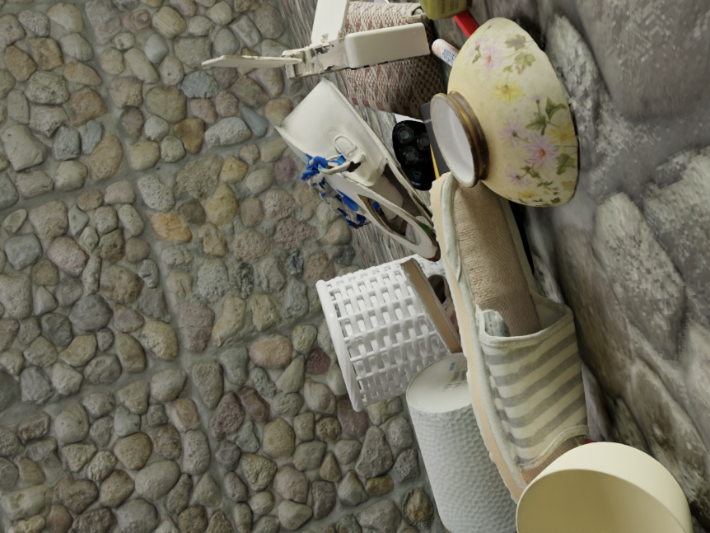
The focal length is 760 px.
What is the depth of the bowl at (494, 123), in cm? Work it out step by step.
Opposite edges: (505, 18), (506, 199)
Physical size ≈ 13.2 cm
Size in the image = √((506 - 505)² + (199 - 18)²) = 181 px
Depth = focal length · physical size / size in the image = 760 · 13.2 / 181 = 55.4 cm
